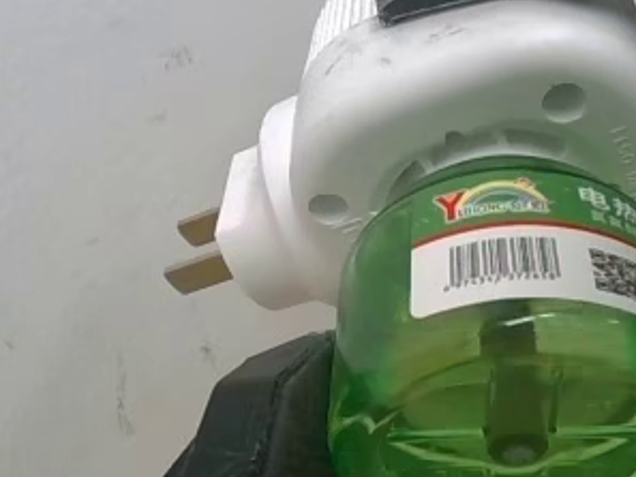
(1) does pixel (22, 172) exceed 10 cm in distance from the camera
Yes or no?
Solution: Yes.
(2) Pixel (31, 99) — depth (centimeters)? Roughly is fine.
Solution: Its depth is about 24 cm.
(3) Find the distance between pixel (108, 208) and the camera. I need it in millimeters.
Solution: 257 mm or so.
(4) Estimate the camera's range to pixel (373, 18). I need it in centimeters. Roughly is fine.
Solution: It's roughly 11 cm from the lens.
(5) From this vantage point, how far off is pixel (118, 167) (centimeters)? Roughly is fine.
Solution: Looks like 26 cm.
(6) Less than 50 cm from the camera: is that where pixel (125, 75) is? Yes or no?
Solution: Yes.
